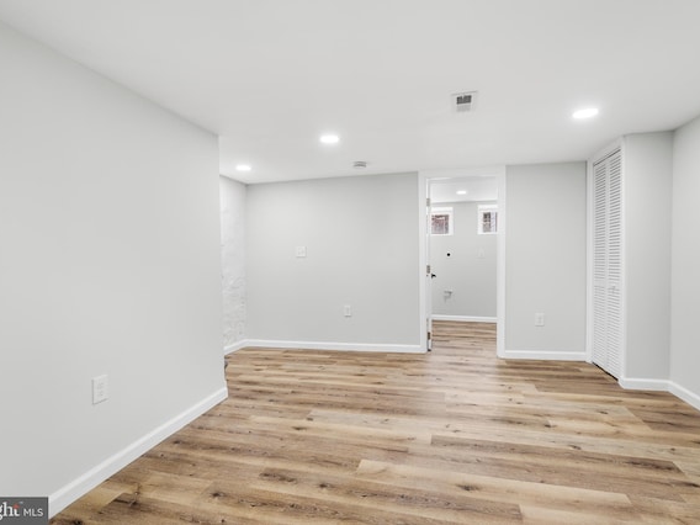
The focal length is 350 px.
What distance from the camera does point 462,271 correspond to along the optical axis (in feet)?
21.7

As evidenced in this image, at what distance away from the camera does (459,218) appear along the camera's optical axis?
21.8 feet

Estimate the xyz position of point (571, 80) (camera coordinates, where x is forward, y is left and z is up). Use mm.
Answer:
(2015, -1291, 1060)

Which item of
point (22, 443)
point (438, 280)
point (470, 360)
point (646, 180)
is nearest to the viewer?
point (22, 443)

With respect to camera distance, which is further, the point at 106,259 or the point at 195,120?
the point at 195,120

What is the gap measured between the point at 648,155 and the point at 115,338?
4219mm

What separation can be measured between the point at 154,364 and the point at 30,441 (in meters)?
0.73

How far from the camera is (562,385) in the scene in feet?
10.4

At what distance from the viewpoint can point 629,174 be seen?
2.99 meters

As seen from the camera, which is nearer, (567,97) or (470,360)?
(567,97)

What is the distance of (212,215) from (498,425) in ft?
8.77

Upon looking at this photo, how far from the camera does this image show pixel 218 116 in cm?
253

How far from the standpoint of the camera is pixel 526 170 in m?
3.94

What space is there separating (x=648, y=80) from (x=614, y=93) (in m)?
0.18

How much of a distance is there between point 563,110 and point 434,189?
3276 mm

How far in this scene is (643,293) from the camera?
9.81ft

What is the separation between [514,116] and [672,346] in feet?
7.86

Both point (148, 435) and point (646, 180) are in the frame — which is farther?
point (646, 180)

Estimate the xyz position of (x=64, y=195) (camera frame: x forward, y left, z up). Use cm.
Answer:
(175, 139, 33)

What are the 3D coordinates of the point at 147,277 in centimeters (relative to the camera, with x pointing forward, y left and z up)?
(223, 127, -10)

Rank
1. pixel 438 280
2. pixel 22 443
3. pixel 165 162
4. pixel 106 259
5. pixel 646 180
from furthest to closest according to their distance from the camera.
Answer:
pixel 438 280 > pixel 646 180 > pixel 165 162 > pixel 106 259 > pixel 22 443

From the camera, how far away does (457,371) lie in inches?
143

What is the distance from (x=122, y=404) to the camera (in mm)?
2049
